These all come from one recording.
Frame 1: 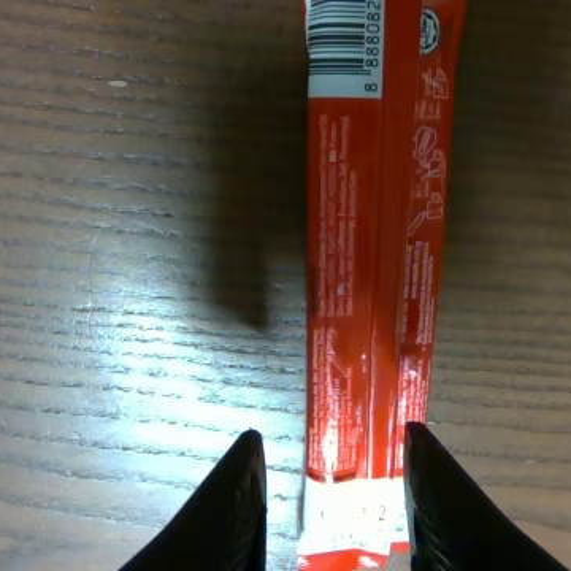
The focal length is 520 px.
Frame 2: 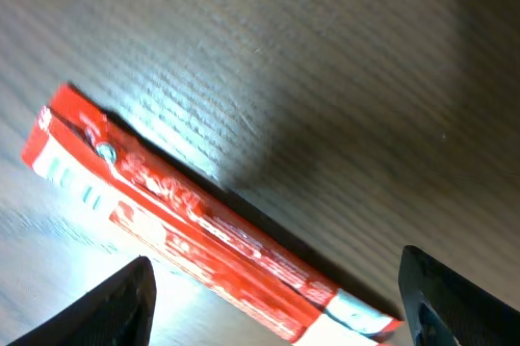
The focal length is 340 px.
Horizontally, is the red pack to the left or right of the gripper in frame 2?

left

